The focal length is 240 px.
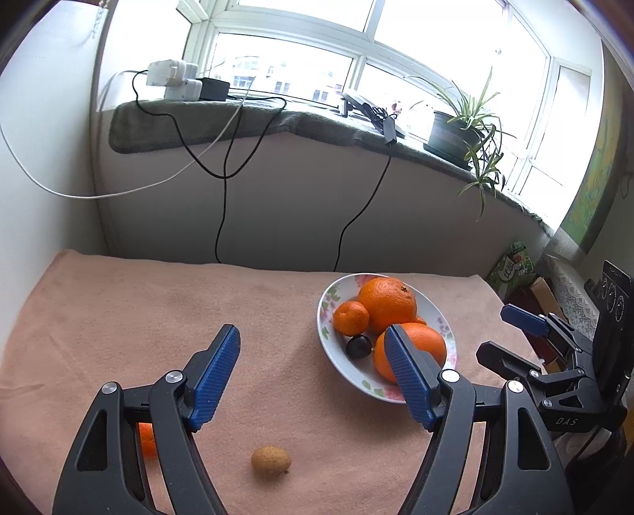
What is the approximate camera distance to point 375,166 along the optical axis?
412 millimetres

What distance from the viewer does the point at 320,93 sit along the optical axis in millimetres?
977

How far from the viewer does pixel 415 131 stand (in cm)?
110.7

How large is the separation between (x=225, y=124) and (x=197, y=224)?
0.598ft

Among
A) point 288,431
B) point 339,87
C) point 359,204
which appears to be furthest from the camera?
point 339,87

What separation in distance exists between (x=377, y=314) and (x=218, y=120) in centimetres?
35.2

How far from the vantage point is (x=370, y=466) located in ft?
0.510

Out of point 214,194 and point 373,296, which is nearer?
point 373,296

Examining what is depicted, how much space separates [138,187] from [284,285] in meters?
0.316

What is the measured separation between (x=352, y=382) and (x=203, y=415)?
0.526 feet

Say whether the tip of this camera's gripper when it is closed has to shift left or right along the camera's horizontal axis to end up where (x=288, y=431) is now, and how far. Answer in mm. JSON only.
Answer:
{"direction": "left", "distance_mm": 20}

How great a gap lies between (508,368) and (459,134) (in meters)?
0.551

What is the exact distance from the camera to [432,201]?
1.612 feet

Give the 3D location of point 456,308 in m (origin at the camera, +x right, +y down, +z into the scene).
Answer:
(0.251, 0.077, 0.367)

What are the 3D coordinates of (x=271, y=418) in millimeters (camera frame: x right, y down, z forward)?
(-36, 136, 180)

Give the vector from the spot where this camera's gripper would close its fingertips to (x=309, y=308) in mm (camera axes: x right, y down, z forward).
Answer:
(-3, 19, 163)

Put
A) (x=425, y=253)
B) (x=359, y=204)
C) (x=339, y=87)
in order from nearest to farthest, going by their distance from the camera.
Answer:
(x=359, y=204), (x=425, y=253), (x=339, y=87)

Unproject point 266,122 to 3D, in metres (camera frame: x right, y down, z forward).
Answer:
(-0.070, -0.217, 0.324)

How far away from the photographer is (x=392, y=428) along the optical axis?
0.191 m

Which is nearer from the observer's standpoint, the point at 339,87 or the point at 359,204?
the point at 359,204

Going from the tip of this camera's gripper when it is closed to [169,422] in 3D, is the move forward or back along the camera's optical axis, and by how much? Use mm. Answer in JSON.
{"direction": "back", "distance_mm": 81}

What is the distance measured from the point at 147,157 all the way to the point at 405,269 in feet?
2.074

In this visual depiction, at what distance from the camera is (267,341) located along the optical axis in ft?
0.799

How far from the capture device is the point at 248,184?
38.1 cm

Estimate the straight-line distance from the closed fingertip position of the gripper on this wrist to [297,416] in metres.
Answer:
0.118

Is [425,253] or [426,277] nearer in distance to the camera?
[426,277]

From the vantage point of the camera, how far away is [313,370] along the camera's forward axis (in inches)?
9.05
